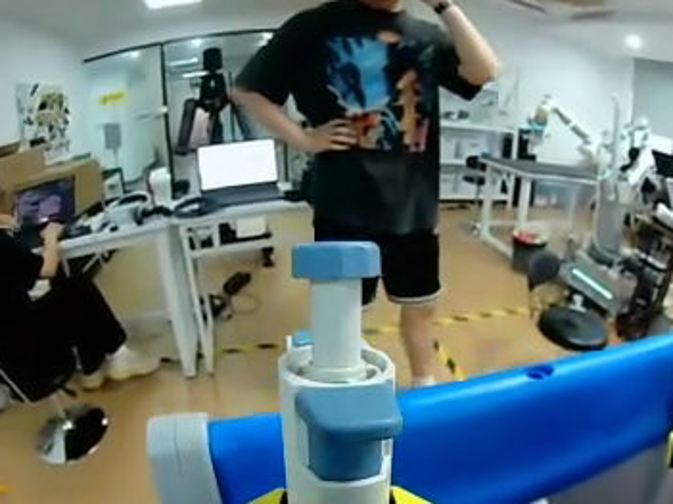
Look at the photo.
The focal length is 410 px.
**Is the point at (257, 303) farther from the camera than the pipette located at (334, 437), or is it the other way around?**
the point at (257, 303)

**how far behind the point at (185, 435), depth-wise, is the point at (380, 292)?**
about 2.38 meters

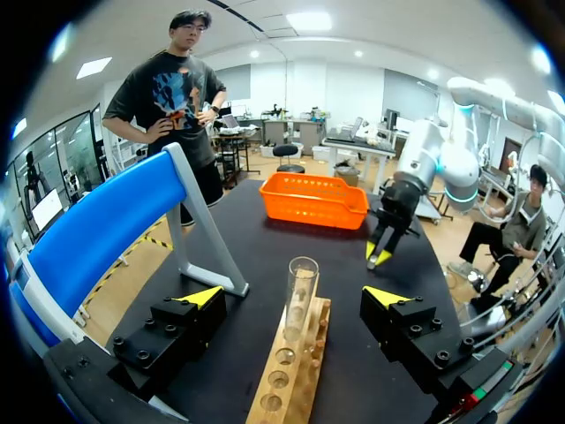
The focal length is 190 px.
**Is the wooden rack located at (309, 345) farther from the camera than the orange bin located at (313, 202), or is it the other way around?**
the orange bin

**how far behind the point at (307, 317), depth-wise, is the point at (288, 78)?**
about 3.86 meters

